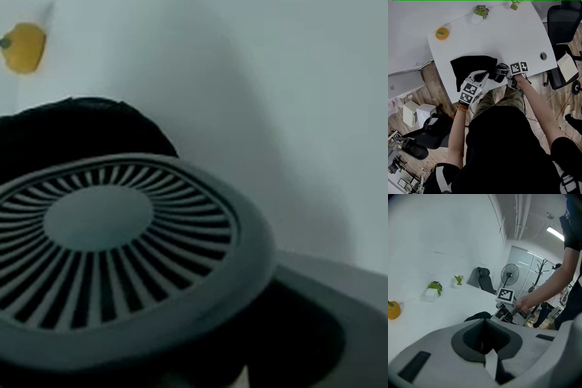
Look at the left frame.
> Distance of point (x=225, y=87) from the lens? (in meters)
0.137 m
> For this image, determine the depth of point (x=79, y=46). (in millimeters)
277 mm
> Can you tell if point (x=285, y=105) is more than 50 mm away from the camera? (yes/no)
yes
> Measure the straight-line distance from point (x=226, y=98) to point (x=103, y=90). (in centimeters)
14.0 cm
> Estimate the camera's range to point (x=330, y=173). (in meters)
0.106 m
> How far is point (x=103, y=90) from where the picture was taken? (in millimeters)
227 mm
